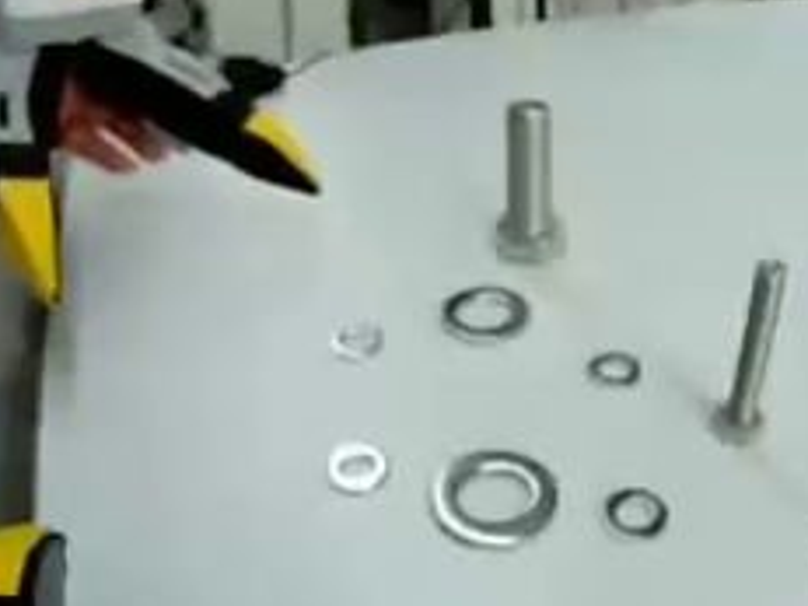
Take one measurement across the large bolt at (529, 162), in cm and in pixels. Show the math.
Actual size ≈ 6.8 cm
Opposite edges: (529, 103), (529, 264)
Size in pixels = 264 − 103 = 161 px
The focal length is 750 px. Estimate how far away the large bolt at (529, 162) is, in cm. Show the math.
Depth = focal length × actual size ÷ size in pixels = 750 × 6.8 ÷ 161 = 31.7 cm
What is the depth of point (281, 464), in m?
0.221
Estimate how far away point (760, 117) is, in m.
0.459
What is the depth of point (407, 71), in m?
0.596
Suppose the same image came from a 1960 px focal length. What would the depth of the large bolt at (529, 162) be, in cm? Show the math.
Depth = focal length × actual size ÷ size in pixels = 1960 × 6.8 ÷ 161 = 82.8 cm
